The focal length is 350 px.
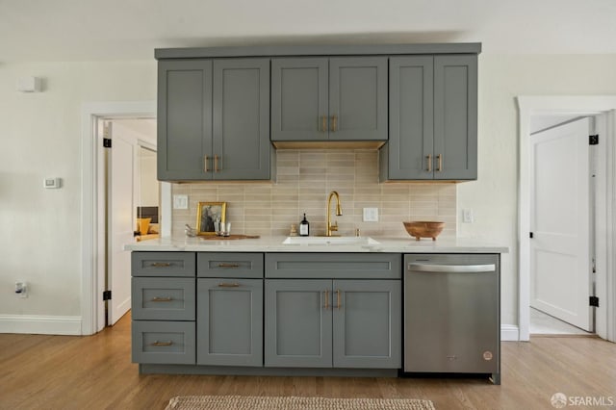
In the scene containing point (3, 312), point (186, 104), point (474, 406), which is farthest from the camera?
point (3, 312)

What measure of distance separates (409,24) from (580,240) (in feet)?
8.49

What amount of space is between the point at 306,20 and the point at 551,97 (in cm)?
222

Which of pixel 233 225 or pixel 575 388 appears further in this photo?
pixel 233 225

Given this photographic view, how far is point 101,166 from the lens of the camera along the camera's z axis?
10.6 ft

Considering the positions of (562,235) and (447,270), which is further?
(562,235)

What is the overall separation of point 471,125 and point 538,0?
0.85 metres

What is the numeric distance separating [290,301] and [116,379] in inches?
51.2

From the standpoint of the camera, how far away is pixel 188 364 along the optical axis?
93.4 inches

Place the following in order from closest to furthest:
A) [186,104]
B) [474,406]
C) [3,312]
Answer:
[474,406], [186,104], [3,312]

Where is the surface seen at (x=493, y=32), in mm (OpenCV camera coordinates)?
(1415, -1319, 2635)

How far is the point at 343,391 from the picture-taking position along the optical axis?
2.21m

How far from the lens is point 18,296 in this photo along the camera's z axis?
3.19 metres

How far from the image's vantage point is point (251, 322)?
2.32m

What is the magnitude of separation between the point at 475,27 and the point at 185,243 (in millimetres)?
2643

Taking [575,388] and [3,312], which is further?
[3,312]

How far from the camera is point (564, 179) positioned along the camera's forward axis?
348 centimetres

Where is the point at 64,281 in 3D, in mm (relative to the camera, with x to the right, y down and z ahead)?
(-2251, 706, 3184)

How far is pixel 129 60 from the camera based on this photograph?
10.2 ft

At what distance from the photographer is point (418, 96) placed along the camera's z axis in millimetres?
2574

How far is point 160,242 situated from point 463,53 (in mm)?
2647

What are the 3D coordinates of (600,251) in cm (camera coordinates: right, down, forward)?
(261, 42, 308)

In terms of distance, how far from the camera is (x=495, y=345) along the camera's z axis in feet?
7.43
